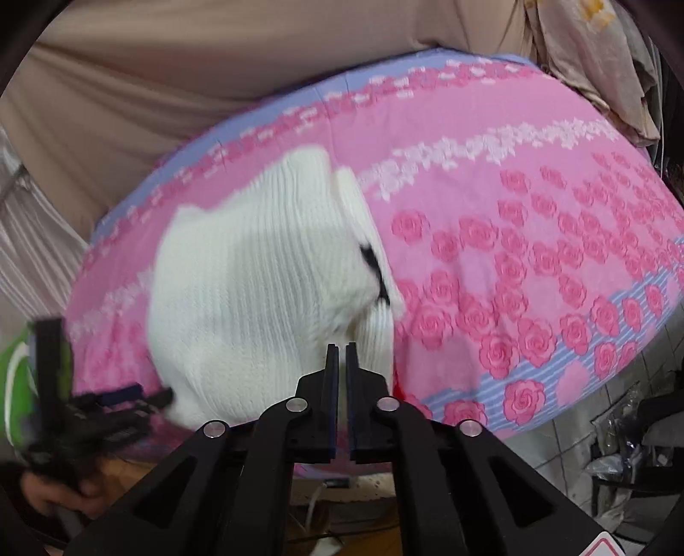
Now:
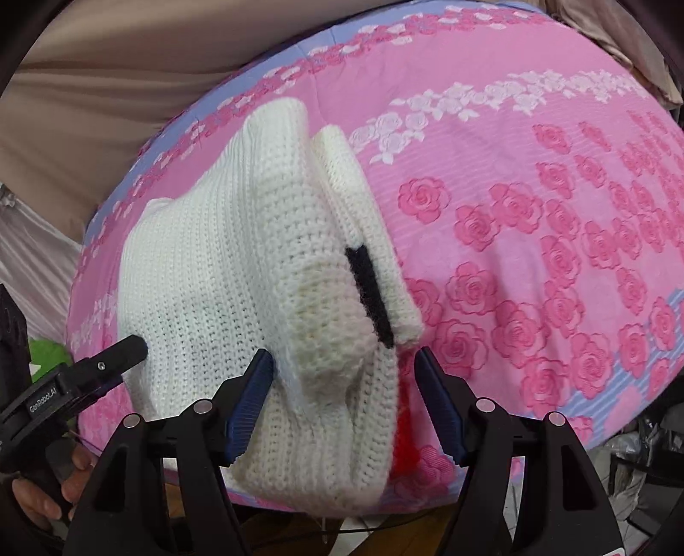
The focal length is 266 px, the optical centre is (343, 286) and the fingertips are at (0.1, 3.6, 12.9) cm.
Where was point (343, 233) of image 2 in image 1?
[357, 239]
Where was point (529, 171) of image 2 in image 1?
[491, 207]
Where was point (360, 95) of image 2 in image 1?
[368, 142]
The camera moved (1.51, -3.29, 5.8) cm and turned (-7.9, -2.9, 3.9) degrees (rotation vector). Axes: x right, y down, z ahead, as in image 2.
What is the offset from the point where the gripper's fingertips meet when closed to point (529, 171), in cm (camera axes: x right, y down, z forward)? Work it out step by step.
Match in image 1: (491, 207)
Lens distortion: too large to triangulate
Depth: about 13.9 cm
Right of the camera: about 13.1 cm
Down from the camera: about -8.1 cm
Offset = (right, down, depth) - fingertips = (13.1, -8.1, 13.9) - (0.1, 3.6, 12.9) = (13.0, -11.7, 1.0) cm
Would closing now pinch that exact spot? no
